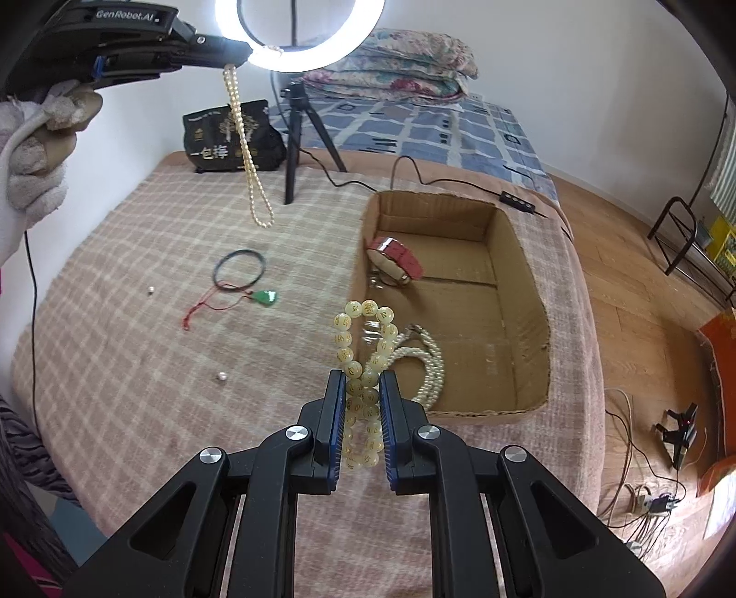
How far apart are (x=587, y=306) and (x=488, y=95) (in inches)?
54.17

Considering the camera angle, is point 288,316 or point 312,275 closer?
point 288,316

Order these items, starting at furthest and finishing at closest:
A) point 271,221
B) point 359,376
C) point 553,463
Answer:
point 271,221
point 553,463
point 359,376

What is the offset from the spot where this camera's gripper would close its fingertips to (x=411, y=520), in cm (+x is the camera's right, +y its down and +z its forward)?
(3.9, 13.6, 4.8)

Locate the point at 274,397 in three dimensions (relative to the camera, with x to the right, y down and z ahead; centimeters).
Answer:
(-8.0, 8.4, 24.2)

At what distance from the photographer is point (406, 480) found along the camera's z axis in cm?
6.3

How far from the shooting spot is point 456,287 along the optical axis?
1.021ft

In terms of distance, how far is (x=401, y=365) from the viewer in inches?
9.93

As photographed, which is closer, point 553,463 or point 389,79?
point 553,463

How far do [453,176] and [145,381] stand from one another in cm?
57.8

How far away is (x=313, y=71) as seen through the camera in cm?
82.5

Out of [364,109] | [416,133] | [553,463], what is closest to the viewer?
[553,463]

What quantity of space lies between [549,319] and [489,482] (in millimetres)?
298

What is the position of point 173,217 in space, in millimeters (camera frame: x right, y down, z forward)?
(-344, -161, 416)

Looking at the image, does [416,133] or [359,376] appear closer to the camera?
[359,376]

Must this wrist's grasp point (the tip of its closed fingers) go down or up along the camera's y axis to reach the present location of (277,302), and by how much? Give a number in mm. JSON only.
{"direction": "up", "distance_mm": 40}

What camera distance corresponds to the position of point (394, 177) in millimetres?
466

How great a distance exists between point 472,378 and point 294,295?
0.675ft

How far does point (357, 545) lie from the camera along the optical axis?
0.165m

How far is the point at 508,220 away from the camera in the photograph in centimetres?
29.7

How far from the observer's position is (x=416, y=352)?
0.830 feet

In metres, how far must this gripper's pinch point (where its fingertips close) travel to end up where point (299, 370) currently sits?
0.144

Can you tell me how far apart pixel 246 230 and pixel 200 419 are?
271 millimetres

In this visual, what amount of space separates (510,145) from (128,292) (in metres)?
1.007

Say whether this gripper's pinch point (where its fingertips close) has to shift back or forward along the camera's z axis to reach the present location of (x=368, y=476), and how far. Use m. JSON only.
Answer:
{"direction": "forward", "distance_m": 0.073}

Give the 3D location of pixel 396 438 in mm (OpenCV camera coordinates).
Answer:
(10, 38, 75)

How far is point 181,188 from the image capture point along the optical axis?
0.478 meters
